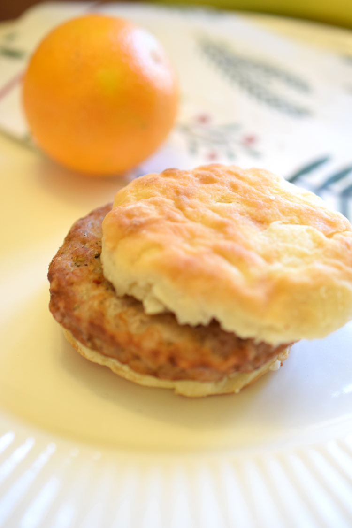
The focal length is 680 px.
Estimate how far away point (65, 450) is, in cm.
21.6
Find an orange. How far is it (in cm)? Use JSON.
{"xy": [100, 95], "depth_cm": 29.7}
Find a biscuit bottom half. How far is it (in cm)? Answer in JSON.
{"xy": [180, 384], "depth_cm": 22.5}
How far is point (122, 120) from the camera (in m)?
0.30
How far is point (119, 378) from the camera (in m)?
0.24
